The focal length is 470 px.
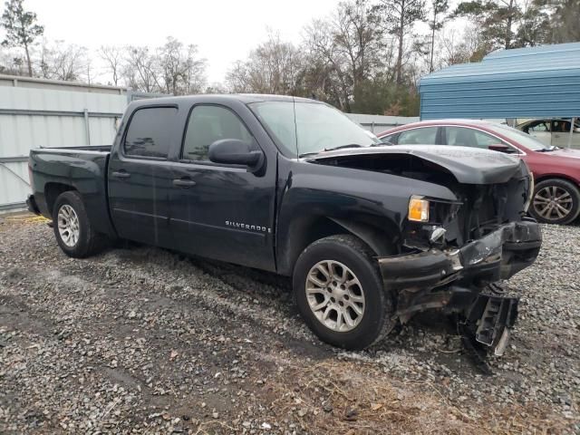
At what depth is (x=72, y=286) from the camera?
4.72 meters

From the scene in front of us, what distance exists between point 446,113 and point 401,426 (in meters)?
11.9

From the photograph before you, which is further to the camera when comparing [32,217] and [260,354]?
[32,217]

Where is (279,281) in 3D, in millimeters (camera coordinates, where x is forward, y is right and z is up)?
(4695, -103, -633)

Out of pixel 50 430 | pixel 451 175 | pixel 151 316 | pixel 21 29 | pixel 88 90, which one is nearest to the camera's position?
pixel 50 430

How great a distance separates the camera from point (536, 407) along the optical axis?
2.75m

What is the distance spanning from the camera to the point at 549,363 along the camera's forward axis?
3.22m

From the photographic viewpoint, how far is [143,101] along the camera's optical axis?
4988 millimetres

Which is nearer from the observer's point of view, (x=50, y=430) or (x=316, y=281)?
(x=50, y=430)

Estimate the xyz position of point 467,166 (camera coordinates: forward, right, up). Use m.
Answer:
(2.97, 1.11, 0.32)

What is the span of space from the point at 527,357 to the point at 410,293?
102 cm

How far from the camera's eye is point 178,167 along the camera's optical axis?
4.34 meters

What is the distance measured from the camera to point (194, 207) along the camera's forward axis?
13.9ft

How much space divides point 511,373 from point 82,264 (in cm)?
452

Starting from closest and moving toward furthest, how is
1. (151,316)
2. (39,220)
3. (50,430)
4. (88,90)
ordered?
(50,430) → (151,316) → (39,220) → (88,90)

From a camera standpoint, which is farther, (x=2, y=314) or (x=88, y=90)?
(x=88, y=90)

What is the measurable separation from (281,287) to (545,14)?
34960 mm

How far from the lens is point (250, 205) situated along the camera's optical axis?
3.83m

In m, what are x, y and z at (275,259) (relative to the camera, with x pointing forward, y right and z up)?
(3.81, -0.12, -0.34)

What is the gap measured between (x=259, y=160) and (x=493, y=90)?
414 inches

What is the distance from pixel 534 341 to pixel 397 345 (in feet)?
3.41

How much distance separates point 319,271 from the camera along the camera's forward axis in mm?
3449

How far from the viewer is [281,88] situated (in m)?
33.5
